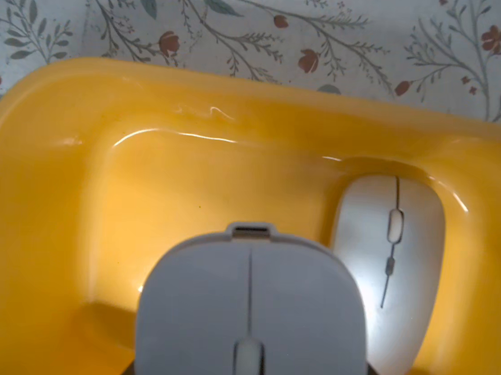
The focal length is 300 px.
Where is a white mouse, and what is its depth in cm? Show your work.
Position in the image: (252, 368)
Endpoints: (135, 348), (365, 348)
Size in the image = 365 - 135 = 230 px
Physical size ~ 5.3 cm
Distance from the camera = focal length * physical size / size in the image = 300 * 5.3 / 230 = 6.9 cm
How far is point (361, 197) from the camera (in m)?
0.152
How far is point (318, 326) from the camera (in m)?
0.069
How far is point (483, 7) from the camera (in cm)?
16.0
